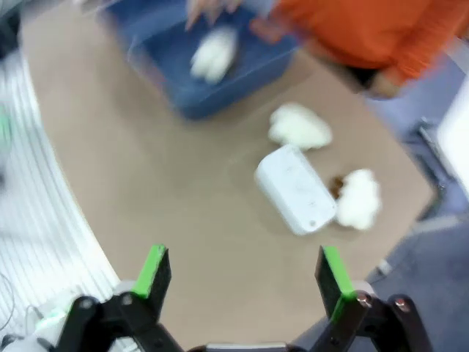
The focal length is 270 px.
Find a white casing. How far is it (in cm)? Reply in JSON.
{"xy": [287, 179], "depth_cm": 39.5}
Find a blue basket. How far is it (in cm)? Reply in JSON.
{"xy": [162, 50], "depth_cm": 48.4}
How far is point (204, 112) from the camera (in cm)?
43.5
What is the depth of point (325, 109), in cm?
49.6
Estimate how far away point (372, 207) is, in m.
0.401
